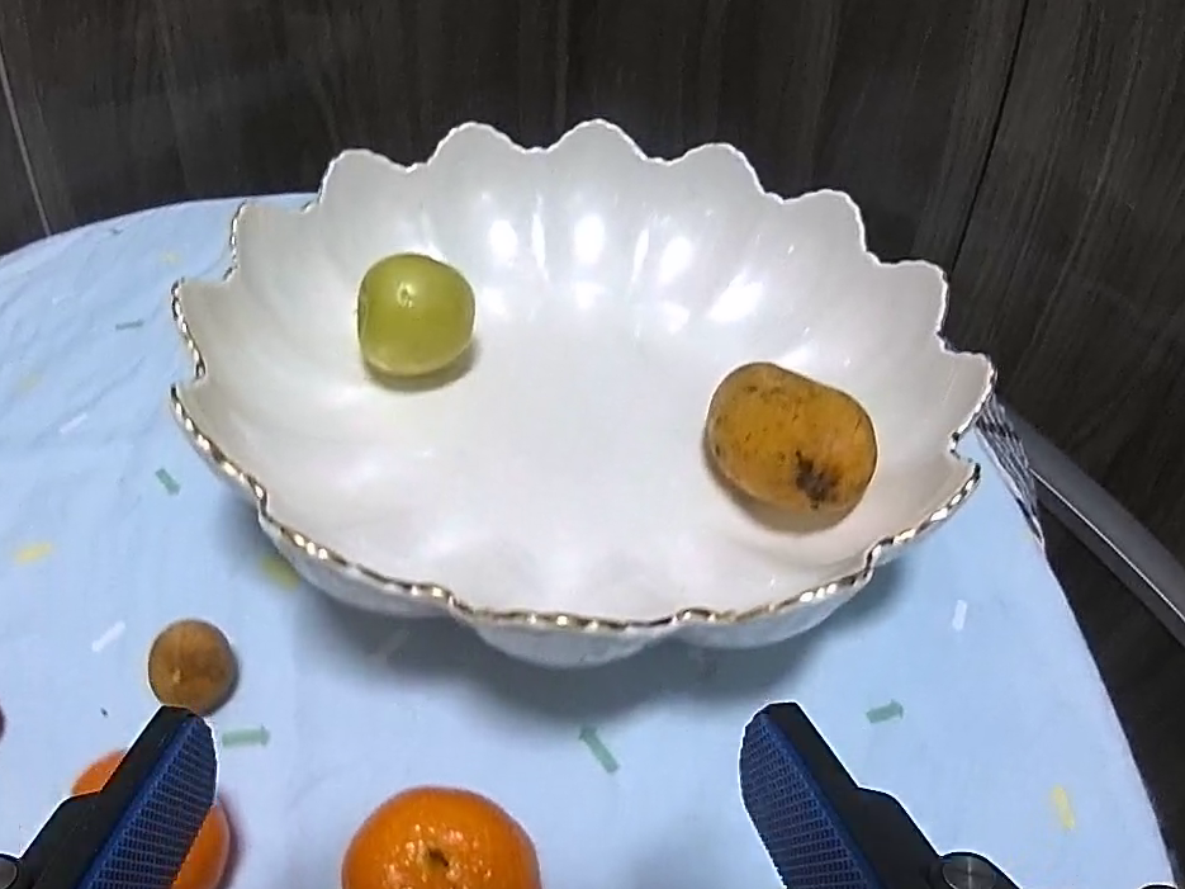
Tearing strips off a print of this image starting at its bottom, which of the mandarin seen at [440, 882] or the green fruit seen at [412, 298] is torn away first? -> the mandarin
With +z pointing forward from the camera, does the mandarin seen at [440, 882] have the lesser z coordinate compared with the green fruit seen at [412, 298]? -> yes
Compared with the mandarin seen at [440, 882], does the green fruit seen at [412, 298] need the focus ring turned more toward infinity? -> yes
